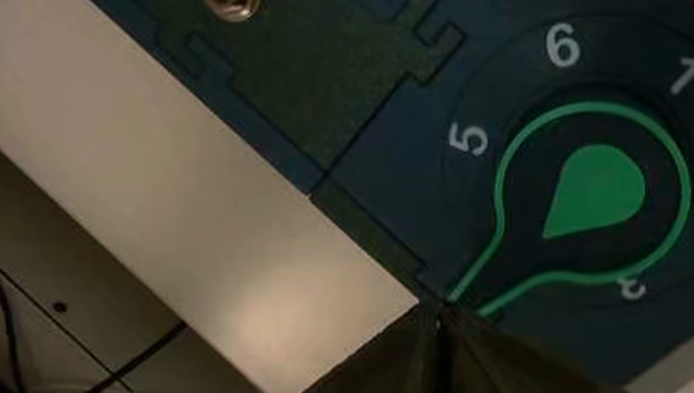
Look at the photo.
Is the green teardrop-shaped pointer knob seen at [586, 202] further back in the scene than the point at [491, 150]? No
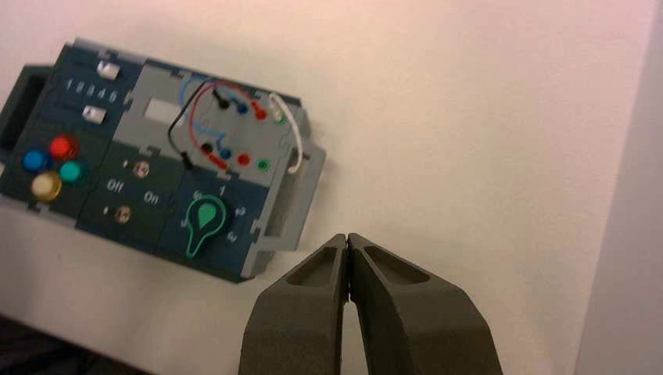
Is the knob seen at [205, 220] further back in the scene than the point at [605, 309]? No
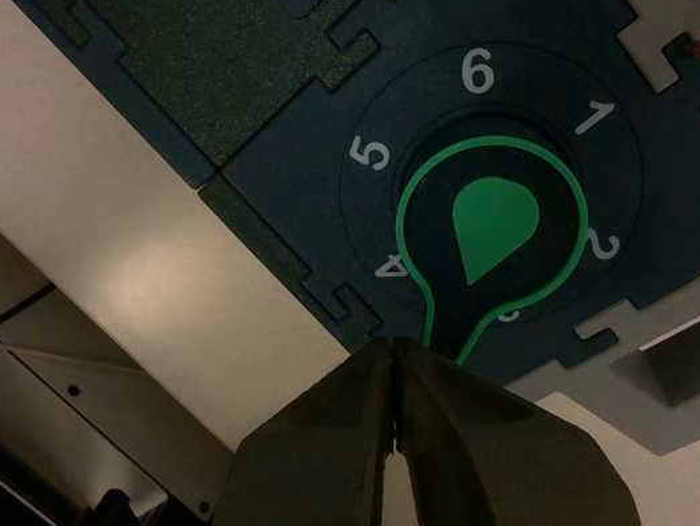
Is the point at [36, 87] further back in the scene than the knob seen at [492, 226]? Yes
